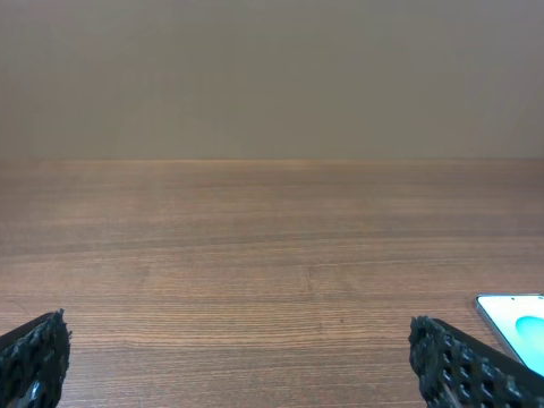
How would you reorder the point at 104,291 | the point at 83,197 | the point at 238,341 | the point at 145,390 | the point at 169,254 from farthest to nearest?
the point at 83,197, the point at 169,254, the point at 104,291, the point at 238,341, the point at 145,390

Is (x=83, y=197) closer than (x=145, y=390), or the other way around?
(x=145, y=390)

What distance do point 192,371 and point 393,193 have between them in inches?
15.09

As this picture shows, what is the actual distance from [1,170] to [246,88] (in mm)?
412

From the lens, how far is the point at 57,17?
497 mm

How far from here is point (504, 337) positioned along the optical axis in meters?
0.312

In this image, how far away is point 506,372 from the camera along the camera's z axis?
0.227ft

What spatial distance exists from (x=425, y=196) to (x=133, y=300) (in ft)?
1.354

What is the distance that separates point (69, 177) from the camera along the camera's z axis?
0.545m

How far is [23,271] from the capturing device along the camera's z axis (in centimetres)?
35.8

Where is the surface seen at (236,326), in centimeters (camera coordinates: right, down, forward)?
(-3.1, 10.6, 31.4)

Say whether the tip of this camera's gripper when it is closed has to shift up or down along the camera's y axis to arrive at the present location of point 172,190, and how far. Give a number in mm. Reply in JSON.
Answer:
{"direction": "up", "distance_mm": 53}

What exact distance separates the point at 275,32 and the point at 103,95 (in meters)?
0.281

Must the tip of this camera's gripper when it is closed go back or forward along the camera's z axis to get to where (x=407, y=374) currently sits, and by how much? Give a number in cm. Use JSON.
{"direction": "forward", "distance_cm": 18.8}

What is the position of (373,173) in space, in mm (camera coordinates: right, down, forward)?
(160, -48, 597)

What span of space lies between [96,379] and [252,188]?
0.328 metres

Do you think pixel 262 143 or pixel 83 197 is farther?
pixel 262 143

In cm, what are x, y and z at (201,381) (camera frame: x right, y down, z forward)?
(-5.3, 13.1, 26.7)

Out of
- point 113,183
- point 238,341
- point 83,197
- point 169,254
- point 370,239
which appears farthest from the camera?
point 113,183

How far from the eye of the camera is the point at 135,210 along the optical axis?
18.57 inches

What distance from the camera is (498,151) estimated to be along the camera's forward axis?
0.666 m

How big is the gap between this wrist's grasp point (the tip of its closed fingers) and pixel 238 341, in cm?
22.2

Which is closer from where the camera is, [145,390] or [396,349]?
[145,390]

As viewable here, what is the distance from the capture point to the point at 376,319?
33.1cm

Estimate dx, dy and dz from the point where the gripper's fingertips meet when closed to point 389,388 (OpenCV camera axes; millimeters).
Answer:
(93, 100, 177)

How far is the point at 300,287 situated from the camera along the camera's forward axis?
1.184 ft
